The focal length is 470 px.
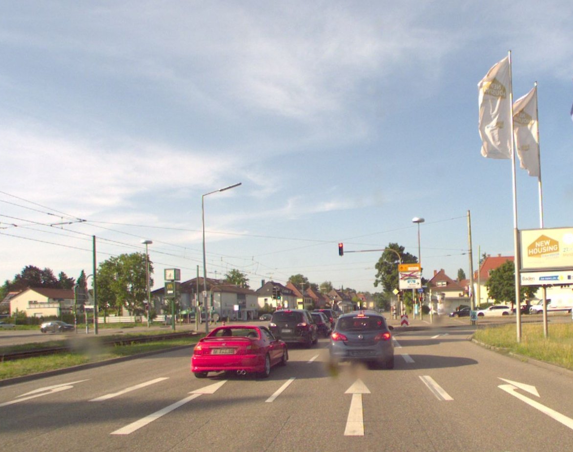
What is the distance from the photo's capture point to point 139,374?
12.0 meters

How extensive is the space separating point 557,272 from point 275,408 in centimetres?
1396

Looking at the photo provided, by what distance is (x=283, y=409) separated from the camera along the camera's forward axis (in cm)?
706

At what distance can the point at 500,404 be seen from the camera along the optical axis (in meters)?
6.73

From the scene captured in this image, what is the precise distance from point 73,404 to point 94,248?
45356mm

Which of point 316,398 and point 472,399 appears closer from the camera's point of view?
point 472,399

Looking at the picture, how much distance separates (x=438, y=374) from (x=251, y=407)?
17.3 ft

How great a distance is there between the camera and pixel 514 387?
27.2 ft

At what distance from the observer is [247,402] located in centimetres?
780

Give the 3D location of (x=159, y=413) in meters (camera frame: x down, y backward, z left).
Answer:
(2.77, -6.98, 1.88)

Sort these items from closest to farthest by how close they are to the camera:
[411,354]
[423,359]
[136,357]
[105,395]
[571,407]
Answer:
[571,407]
[105,395]
[423,359]
[411,354]
[136,357]

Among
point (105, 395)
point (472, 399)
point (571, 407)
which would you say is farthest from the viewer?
point (105, 395)

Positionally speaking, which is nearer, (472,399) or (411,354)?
(472,399)

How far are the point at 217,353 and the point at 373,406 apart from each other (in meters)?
4.61

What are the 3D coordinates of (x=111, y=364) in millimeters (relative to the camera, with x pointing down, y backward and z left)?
(4160, -14484, 5177)

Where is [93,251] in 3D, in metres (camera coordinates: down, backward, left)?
(2.91, -50.61, 18.97)

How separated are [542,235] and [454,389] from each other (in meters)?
11.1

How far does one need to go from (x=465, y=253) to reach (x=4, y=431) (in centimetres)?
3861

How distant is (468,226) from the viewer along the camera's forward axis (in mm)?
39951

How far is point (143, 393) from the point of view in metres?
9.00

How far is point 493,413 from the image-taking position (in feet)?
20.1

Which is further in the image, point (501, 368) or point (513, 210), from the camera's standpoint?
point (513, 210)

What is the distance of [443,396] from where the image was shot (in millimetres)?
7656
